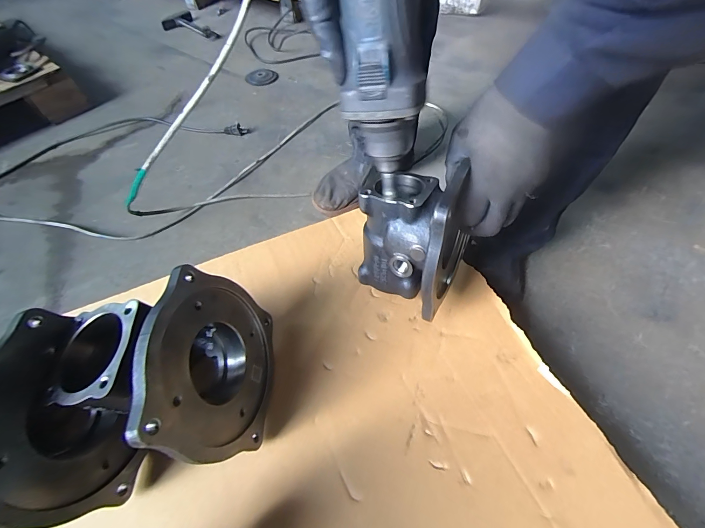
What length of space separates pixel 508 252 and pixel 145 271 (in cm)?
64.7

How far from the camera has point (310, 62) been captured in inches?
41.62

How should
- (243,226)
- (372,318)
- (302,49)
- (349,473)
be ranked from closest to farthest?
(349,473), (372,318), (243,226), (302,49)

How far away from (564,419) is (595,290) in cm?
30.8

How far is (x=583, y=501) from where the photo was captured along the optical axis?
0.292m

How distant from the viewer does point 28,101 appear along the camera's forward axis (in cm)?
89.4

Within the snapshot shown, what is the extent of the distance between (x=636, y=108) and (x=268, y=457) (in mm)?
551

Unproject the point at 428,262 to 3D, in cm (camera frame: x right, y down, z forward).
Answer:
(6.6, -0.1, 29.0)

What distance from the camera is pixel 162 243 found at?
664mm

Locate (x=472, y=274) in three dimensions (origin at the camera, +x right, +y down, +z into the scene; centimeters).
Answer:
(15.4, 1.4, 42.9)

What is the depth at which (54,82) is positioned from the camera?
0.916 metres

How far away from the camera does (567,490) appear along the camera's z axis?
0.297 metres

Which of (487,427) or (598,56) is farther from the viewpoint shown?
(487,427)

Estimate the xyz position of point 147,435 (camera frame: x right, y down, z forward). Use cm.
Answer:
(-13.7, 11.5, 22.3)

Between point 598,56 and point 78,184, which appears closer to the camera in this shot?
point 598,56

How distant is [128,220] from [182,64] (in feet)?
2.219

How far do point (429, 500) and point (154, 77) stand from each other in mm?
1290

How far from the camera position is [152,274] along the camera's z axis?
0.637m

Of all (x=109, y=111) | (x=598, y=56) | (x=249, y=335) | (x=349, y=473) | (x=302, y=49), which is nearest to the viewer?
(x=598, y=56)

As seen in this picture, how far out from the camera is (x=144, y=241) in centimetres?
66.6

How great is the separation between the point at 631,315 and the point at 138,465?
679mm

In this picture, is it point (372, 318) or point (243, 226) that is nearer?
point (372, 318)

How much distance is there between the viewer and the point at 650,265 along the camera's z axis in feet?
1.874
